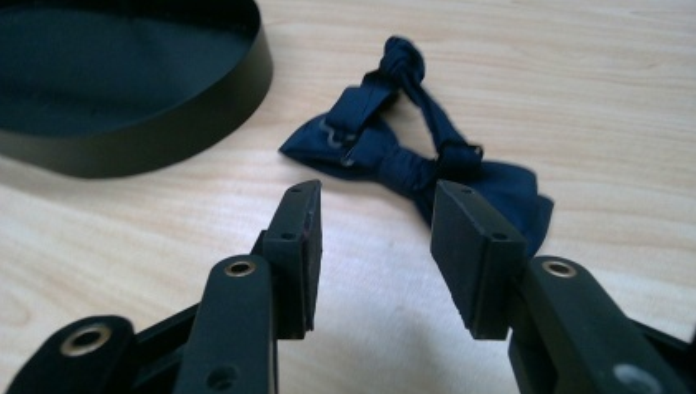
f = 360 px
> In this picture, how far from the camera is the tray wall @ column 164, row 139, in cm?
16.7 centimeters
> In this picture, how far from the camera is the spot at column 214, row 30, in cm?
25.3 centimeters
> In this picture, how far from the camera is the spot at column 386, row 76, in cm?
16.9 centimeters
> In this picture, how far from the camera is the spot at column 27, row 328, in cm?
13.5 centimeters
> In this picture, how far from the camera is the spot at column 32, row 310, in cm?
14.0 centimeters
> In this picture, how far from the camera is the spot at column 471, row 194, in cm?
9.2 centimeters
